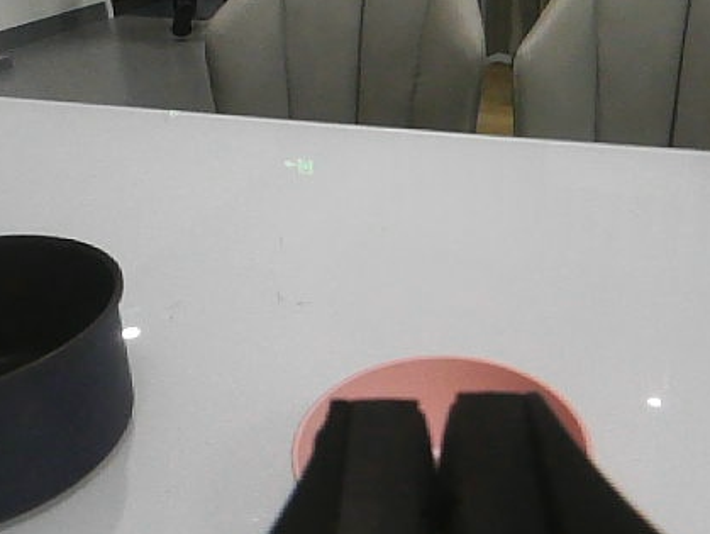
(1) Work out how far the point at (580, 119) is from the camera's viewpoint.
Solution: 49.5 in
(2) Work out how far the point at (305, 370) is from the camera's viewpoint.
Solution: 21.5 in
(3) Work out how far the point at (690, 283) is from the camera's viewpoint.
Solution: 24.0 in
